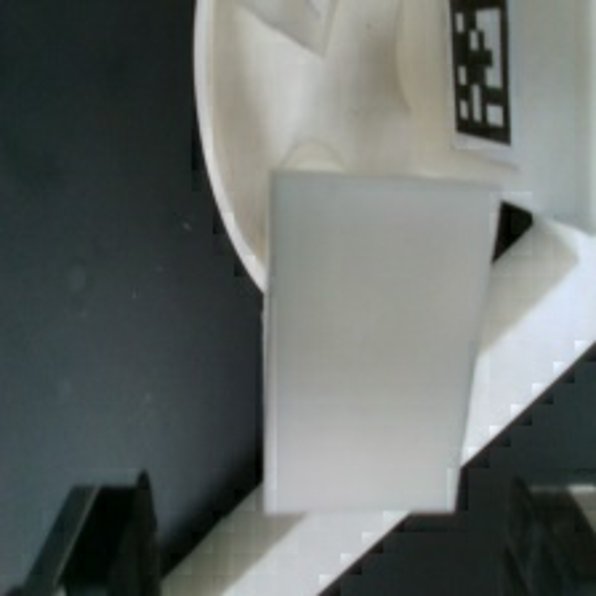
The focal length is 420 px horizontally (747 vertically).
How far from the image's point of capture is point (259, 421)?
18.5 cm

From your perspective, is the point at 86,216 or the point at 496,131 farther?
the point at 86,216

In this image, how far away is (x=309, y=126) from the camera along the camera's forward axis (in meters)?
0.155

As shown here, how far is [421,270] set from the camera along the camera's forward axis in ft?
0.216

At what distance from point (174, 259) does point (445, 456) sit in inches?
4.96

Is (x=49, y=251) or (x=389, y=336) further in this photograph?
(x=49, y=251)

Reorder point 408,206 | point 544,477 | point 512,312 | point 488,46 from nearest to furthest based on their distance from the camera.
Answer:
1. point 408,206
2. point 488,46
3. point 512,312
4. point 544,477

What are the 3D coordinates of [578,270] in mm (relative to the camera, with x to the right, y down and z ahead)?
(97, -5, 148)

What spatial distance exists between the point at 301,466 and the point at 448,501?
2.7cm

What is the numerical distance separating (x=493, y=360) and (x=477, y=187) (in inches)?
3.93

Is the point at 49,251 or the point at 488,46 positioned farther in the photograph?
the point at 49,251

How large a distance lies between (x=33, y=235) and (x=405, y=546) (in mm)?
178

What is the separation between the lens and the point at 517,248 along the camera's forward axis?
0.172m

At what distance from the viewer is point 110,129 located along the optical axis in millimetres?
160

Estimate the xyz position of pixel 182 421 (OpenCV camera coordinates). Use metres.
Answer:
(-0.052, 0.032, 0.183)

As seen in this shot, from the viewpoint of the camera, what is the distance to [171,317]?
175mm

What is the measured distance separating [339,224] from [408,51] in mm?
90

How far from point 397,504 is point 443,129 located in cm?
7.1

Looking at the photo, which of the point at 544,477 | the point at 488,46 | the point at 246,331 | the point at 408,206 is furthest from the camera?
the point at 544,477

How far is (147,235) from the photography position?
6.61 inches

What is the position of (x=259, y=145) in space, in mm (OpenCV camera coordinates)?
(-16, -30, 153)

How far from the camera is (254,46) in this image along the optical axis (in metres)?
0.149

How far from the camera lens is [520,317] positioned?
0.150 meters
